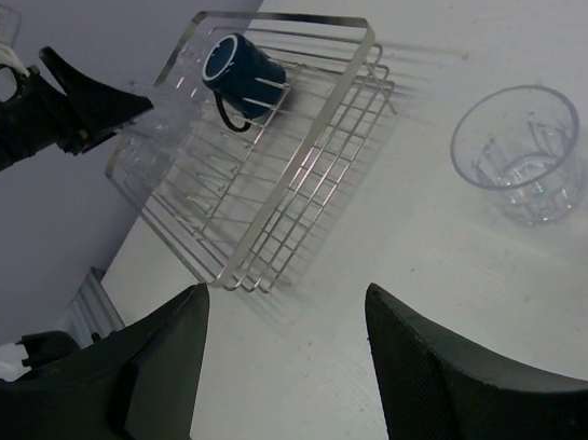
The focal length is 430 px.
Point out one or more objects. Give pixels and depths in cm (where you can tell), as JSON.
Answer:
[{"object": "mug", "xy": [242, 72], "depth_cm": 54.9}, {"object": "rack", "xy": [290, 168], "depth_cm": 40.2}, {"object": "clear cup", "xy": [518, 153]}]

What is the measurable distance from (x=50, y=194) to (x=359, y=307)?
0.592 metres

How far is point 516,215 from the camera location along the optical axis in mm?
361

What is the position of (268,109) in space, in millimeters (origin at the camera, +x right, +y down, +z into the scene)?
(-36, -154, 594)

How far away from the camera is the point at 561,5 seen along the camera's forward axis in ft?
1.329

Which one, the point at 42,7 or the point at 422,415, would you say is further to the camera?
the point at 42,7

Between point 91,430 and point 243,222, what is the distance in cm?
52.4

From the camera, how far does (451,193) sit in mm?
406

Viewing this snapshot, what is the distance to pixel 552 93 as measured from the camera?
29.2 cm

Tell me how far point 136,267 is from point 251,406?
36.9 cm

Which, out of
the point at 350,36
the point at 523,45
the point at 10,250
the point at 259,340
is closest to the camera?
the point at 523,45

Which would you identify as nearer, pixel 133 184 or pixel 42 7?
pixel 42 7

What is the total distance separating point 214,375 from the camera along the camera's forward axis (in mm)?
516

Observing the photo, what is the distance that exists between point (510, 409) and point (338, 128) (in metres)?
0.496

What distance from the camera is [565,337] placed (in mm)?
306

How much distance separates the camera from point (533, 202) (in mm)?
333

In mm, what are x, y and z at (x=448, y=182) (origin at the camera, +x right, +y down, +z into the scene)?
(149, -36, 413)

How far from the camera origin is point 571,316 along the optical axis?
1.011 feet
